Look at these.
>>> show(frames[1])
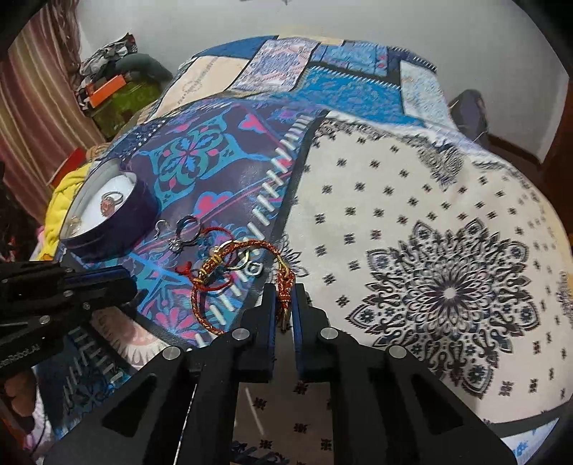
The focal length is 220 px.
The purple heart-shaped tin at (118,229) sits 13 centimetres from the camera.
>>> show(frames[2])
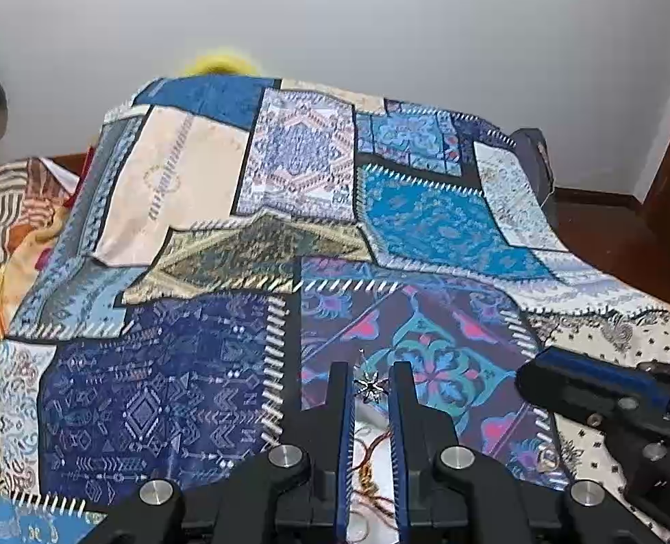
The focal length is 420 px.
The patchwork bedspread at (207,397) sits 26 centimetres from the camera.
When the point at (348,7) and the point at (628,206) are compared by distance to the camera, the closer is the point at (348,7).
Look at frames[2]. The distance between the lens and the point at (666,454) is 8 centimetres.
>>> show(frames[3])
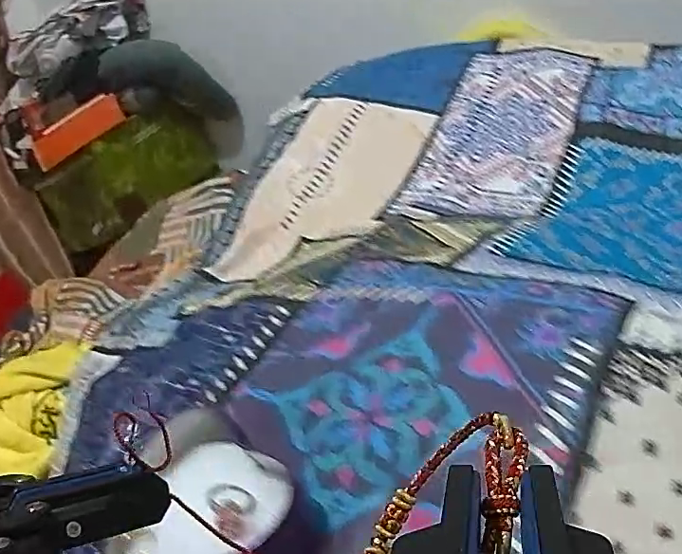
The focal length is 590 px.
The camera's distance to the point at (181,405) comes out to 35 centimetres.
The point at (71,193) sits 169 centimetres from the camera.
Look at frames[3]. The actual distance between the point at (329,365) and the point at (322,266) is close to 12 centimetres.
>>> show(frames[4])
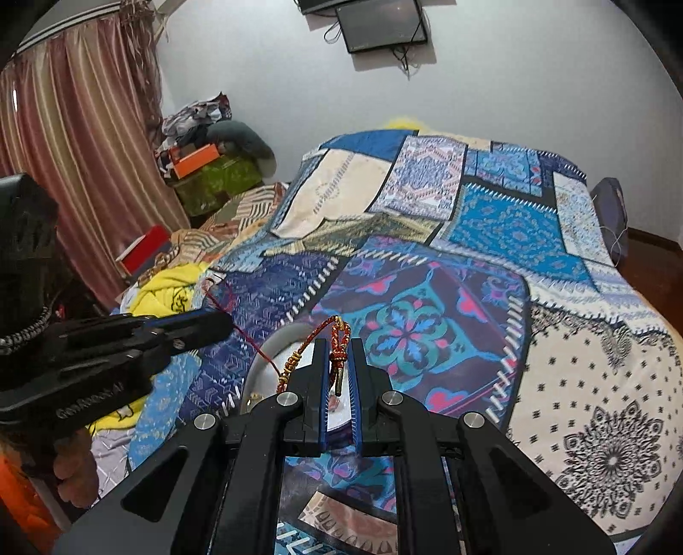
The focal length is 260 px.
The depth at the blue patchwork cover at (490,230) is 39 centimetres.
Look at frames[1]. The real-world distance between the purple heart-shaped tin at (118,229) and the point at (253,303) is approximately 12 centimetres.
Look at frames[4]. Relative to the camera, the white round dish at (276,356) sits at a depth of 21 centimetres.
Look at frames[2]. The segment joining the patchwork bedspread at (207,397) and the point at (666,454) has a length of 25 centimetres.
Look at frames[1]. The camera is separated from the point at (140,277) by 14 centimetres.
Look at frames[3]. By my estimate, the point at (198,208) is 119 centimetres from the camera.
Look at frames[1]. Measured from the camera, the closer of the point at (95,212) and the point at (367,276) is the point at (367,276).
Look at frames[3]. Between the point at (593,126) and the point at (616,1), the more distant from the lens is the point at (616,1).
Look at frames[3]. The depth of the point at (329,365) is 32 centimetres.
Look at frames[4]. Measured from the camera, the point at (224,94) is 135 centimetres away.
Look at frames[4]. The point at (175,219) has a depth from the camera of 159 centimetres.
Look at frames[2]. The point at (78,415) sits 25 centimetres from the camera.
